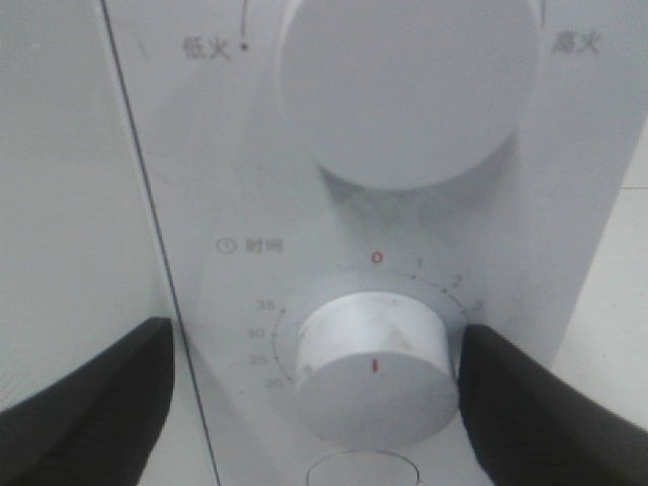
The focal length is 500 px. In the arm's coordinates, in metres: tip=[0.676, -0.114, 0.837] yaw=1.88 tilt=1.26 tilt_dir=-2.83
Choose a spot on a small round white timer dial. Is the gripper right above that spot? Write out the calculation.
Small round white timer dial: pixel (377, 389)
Going straight down, the gripper lands at: (324, 356)
Offset right in the picture ~ 0.011 m
Offset up in the picture ~ -0.012 m
Picture right, in the arm's axes = (cos(yaw), sin(yaw)) = (cos(1.88), sin(1.88)) = (-0.304, 0.953)
Picture up, in the arm's axes = (-sin(yaw), cos(yaw)) = (-0.953, -0.304)
Move = offset right * picture right + offset up * picture up = 0.011 * (-0.304, 0.953) + (-0.012) * (-0.953, -0.304) = (0.008, 0.014) m
New position = tip + move = (0.676, -0.114) + (0.008, 0.014) = (0.684, -0.100) m
Length of the move = sqrt(0.008**2 + 0.014**2) = 0.016 m
Lined up (within 0.02 m)? 0.016 < 0.02, so yes
